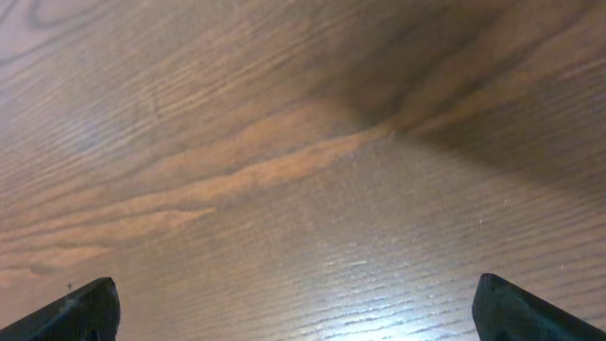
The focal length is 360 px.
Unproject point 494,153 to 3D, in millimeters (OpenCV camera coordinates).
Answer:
(101, -9, 193)

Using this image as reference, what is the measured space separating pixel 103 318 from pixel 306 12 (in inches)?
8.32

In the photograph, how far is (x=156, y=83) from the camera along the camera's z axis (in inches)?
10.98

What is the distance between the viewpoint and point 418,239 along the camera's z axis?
0.666 ft

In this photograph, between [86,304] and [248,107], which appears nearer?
[86,304]

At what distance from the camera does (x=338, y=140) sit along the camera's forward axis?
0.22 meters

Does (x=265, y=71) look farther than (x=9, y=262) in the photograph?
No

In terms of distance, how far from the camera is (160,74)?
27.8 centimetres

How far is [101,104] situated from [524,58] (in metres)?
0.31

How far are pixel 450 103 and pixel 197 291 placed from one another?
20.6cm

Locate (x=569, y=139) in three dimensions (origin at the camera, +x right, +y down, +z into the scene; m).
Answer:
(0.132, -0.015, 0.181)

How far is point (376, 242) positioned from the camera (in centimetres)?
21.1

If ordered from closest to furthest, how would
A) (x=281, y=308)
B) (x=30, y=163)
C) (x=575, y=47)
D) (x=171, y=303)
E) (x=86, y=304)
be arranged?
1. (x=86, y=304)
2. (x=575, y=47)
3. (x=281, y=308)
4. (x=171, y=303)
5. (x=30, y=163)

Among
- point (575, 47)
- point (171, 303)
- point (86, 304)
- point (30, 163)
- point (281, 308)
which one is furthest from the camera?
point (30, 163)

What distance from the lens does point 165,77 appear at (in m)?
0.28

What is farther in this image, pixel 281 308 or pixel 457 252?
pixel 281 308

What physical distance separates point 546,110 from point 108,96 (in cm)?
31.0

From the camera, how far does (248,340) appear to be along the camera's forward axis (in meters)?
0.24

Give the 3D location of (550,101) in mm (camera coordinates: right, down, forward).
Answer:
(126, -35, 185)

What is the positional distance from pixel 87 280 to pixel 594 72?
0.37 m

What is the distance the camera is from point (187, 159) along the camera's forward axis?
0.26 meters

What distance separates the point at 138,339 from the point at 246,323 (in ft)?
0.32

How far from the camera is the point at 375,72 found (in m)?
0.22
